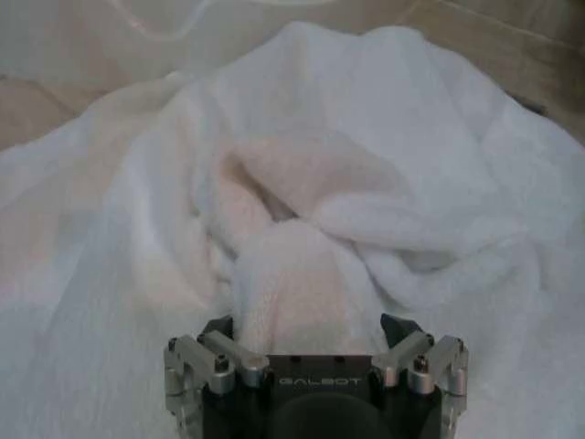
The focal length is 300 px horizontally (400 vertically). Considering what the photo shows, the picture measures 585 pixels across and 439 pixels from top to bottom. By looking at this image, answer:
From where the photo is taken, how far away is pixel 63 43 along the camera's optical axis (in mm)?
373

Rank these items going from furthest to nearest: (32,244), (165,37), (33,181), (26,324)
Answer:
(165,37), (33,181), (32,244), (26,324)

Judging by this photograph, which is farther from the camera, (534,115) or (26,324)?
(534,115)

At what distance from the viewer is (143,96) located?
1.279 ft

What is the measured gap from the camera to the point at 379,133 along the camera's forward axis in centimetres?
32.5

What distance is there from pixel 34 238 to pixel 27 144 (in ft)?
0.388

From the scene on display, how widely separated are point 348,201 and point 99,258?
8.74 inches

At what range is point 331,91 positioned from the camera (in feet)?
1.154

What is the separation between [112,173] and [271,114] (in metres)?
0.185

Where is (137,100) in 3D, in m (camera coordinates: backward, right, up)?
(-0.387, -0.206, 0.122)

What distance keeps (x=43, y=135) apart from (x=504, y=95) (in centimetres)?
62.0

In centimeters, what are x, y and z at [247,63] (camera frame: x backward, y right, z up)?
(-38.8, -6.2, 15.8)

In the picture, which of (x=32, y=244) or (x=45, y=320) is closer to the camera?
(x=45, y=320)

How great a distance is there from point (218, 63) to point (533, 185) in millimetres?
425

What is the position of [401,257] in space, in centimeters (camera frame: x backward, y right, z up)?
(-25.1, 9.1, -2.1)

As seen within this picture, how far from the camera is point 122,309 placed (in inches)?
9.48

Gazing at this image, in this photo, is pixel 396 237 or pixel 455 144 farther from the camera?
pixel 455 144

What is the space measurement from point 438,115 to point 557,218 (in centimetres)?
16.5

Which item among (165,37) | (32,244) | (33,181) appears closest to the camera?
(32,244)

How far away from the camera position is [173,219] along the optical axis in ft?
0.889

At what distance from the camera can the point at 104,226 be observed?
274 millimetres

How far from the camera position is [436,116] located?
1.065 ft

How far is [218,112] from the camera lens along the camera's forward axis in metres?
0.342
